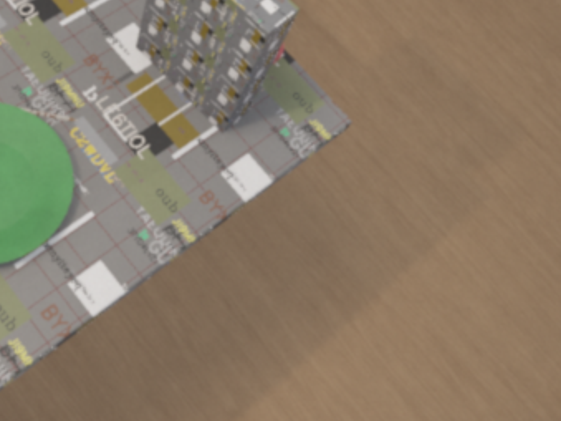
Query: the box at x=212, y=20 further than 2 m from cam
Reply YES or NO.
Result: NO
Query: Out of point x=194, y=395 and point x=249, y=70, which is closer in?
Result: point x=249, y=70
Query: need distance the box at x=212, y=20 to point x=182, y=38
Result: 0.10 m
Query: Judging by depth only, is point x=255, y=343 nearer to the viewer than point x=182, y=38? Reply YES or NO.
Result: NO
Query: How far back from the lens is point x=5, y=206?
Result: 1.22 m
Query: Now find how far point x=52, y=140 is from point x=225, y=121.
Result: 0.25 m
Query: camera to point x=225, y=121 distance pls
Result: 1.32 m
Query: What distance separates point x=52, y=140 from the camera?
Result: 1.25 m
